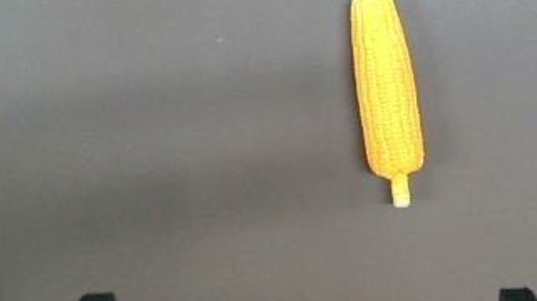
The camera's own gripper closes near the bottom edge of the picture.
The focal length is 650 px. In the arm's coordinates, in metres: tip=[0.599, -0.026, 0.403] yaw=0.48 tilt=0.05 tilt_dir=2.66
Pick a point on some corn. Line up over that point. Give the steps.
Corn: pixel (385, 81)
Going straight down, the gripper lands at: (349, 95)
Offset right in the image ≈ 0.030 m
Offset up in the image ≈ 0.017 m
Image right, in the arm's axes = (cos(yaw), sin(yaw)) = (cos(0.48), sin(0.48)) = (0.887, 0.462)
Image up, in the arm's axes = (-sin(yaw), cos(yaw)) = (-0.462, 0.887)
Move = offset right × image right + offset up × image up = 0.030 × (0.887, 0.462) + 0.017 × (-0.462, 0.887) = (0.019, 0.029) m
Target = tip + move = (0.599, -0.026) + (0.019, 0.029) = (0.618, 0.003) m
Distance to move = √(0.019² + 0.029²) = 0.035 m
Lined up already (within 0.02 m)? 0.035 ≥ 0.02, so no
